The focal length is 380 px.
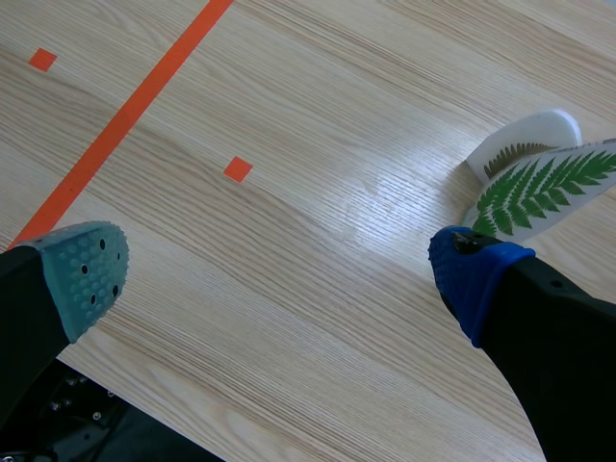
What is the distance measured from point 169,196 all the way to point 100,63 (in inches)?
6.26

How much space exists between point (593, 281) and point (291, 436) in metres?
0.306

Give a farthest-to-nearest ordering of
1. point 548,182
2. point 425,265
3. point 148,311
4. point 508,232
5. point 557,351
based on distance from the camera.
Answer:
1. point 425,265
2. point 148,311
3. point 508,232
4. point 548,182
5. point 557,351

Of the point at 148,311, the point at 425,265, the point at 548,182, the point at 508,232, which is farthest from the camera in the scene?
the point at 425,265

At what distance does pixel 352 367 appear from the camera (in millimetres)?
311

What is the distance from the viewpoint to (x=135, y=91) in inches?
14.16

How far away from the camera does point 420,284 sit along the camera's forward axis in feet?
1.093

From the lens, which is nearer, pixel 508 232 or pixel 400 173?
pixel 508 232

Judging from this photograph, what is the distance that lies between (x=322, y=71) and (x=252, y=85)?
73mm

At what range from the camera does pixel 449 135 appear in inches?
14.68

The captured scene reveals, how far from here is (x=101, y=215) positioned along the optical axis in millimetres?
327

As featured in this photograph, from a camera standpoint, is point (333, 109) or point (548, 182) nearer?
point (548, 182)

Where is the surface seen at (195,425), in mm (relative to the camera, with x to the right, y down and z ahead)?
(-92, 154, 292)

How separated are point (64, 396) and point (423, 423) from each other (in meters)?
0.414

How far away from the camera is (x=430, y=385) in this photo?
312mm

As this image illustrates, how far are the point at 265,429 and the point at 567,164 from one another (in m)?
0.290

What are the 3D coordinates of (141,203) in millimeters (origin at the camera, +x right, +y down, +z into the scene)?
(-153, -23, 333)

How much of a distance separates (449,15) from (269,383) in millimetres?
420

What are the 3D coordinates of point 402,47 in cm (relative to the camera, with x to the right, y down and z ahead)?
(9.4, -19.2, 39.6)

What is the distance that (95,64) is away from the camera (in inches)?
14.32

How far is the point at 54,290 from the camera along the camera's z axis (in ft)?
0.272

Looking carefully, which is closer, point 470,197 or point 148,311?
point 148,311

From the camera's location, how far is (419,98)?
0.381 metres
